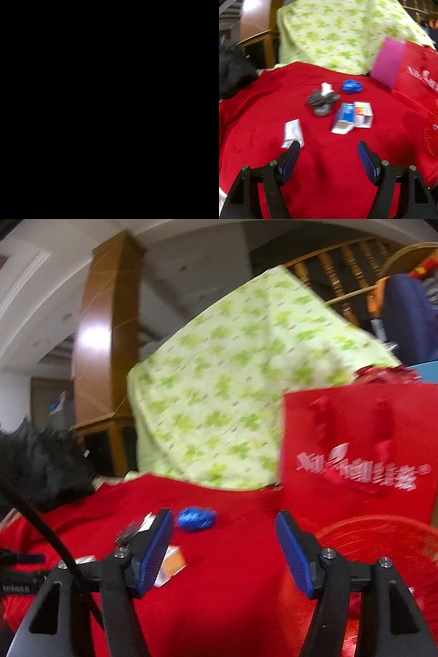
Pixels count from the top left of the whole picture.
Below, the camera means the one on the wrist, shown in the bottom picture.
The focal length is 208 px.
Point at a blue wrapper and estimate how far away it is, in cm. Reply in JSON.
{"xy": [198, 518], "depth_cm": 51.8}
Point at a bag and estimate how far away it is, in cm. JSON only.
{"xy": [360, 448], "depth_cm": 30.2}
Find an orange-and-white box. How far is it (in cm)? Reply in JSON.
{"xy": [172, 563], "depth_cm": 35.1}
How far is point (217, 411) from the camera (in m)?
1.132
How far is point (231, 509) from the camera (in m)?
0.656
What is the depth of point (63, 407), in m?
3.318
